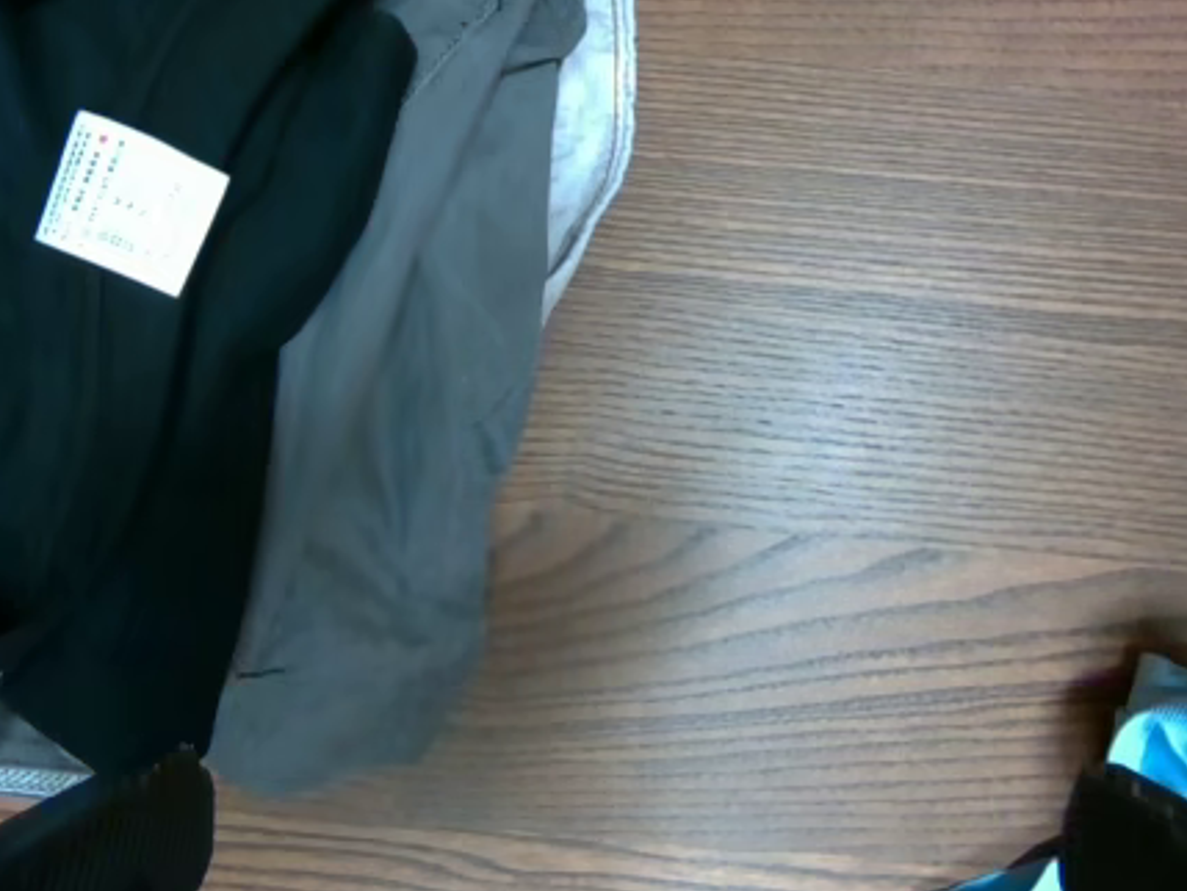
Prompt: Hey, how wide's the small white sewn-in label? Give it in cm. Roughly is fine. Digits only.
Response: 3

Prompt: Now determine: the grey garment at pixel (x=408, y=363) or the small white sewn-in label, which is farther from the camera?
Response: grey garment

